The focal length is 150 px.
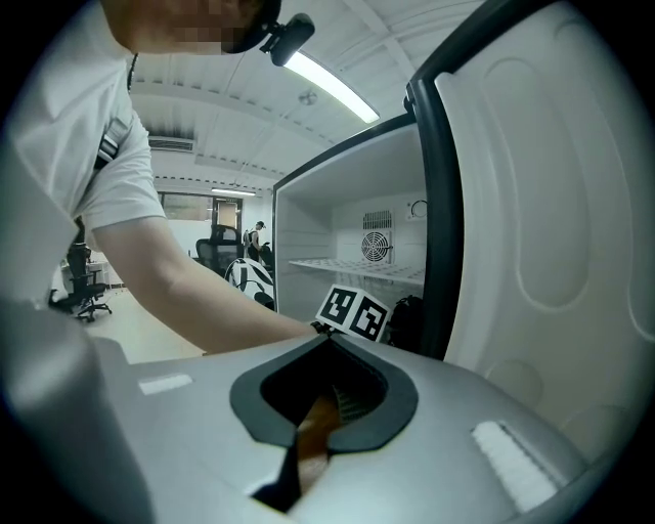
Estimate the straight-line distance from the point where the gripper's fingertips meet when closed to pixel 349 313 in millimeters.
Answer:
97

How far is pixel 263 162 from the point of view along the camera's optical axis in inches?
121.28

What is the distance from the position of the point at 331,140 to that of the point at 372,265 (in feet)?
9.893

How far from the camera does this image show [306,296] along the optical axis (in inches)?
18.99

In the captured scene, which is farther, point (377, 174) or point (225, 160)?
point (225, 160)

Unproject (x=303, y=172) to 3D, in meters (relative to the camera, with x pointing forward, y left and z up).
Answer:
(0.302, 0.058, 0.185)

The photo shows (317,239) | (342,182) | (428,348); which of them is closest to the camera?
(428,348)

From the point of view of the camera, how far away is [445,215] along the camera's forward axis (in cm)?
8.8

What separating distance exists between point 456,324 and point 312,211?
1.525 ft

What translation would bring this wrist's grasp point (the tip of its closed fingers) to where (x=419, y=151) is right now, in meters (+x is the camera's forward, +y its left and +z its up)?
(0.076, -0.137, 0.211)

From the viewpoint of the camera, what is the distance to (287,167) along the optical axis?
11.109ft

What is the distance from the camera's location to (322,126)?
203.2 cm

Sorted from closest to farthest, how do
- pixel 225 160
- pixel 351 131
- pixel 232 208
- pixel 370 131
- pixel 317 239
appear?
1. pixel 370 131
2. pixel 317 239
3. pixel 351 131
4. pixel 225 160
5. pixel 232 208

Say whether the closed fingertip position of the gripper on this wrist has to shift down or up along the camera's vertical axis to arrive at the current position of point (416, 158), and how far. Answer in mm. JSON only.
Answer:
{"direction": "up", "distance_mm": 212}

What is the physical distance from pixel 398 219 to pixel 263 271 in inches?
45.84

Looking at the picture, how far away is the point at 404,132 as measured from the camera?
15.3 cm

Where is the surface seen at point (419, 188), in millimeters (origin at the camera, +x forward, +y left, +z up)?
(313, -205, 164)

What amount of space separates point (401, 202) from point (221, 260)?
4.523ft

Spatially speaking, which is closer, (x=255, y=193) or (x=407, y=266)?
(x=407, y=266)

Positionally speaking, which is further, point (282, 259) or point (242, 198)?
point (242, 198)

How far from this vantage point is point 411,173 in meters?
0.253

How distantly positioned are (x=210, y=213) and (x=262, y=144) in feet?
8.614

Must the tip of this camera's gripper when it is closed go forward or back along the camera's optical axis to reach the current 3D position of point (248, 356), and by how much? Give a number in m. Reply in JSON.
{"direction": "back", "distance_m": 0.041}

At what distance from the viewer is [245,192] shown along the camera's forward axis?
3975 mm

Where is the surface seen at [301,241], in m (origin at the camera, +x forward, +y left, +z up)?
(0.458, 0.088, 0.055)

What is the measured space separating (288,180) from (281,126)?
2.357 meters

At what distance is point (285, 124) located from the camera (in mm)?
1813
